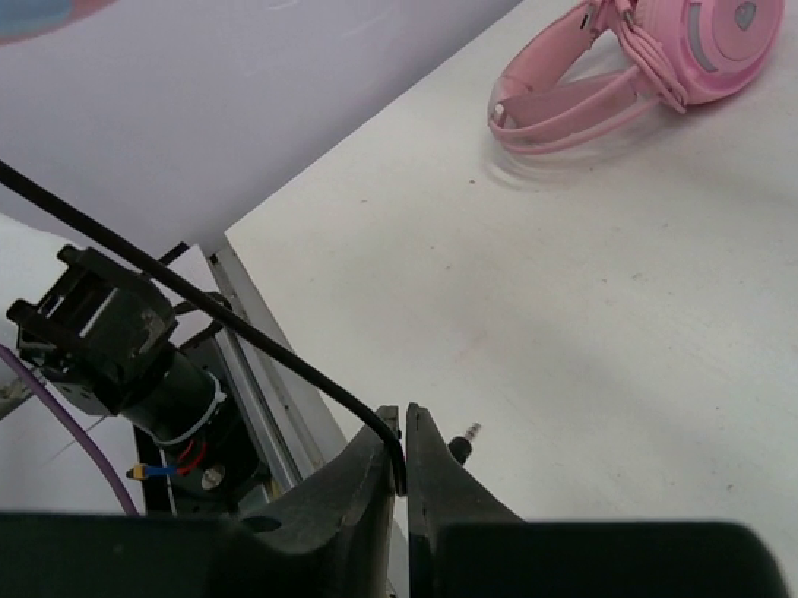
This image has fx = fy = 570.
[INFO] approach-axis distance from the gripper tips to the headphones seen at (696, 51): 30.9 cm
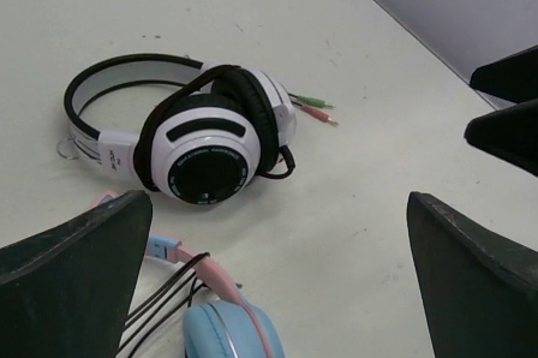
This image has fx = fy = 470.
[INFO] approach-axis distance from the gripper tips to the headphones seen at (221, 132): 16.7 cm
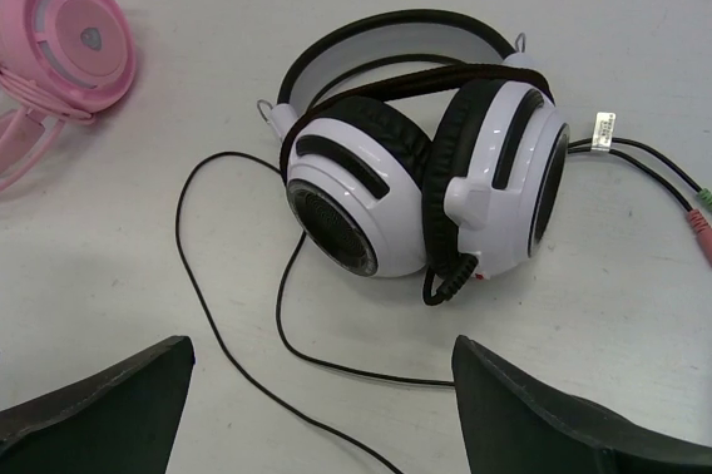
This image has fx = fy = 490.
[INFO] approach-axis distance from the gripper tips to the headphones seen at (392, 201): 9.6 cm
